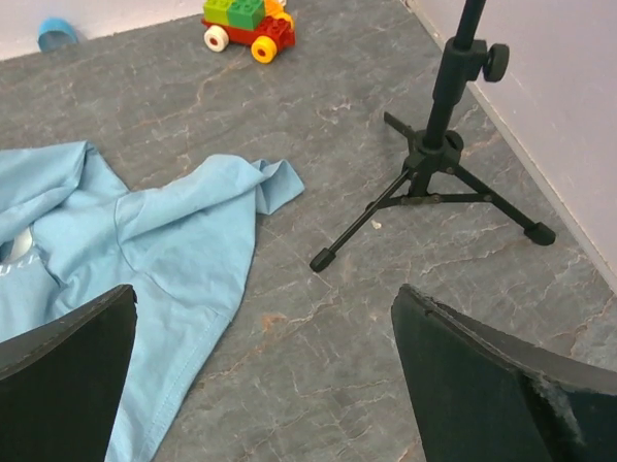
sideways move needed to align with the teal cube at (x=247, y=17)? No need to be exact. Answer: Left 2cm
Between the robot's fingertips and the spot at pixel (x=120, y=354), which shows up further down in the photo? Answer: The spot at pixel (x=120, y=354)
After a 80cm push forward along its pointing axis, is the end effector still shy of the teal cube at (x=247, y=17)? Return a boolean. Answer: False
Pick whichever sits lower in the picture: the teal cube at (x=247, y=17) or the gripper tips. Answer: The gripper tips
